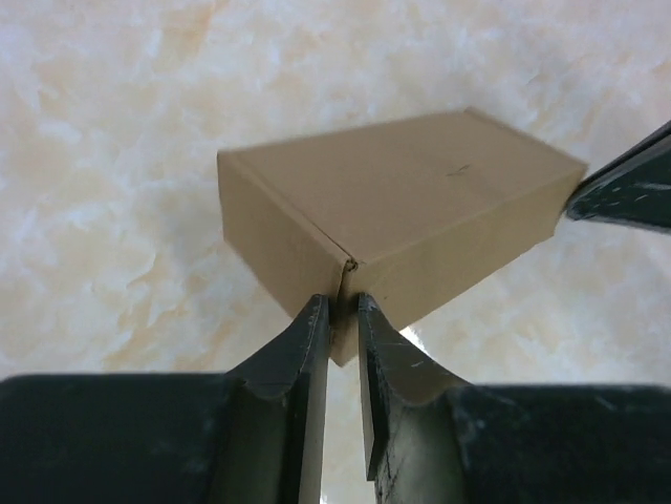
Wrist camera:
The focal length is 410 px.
From the viewpoint of this photo, the box near column 419, row 200 is 175 millimetres away.
From the viewpoint of this photo, the spot at pixel column 419, row 282 is 171 millimetres away.
From the viewpoint of this photo, the spot at pixel column 543, row 267 is 314 millimetres away.
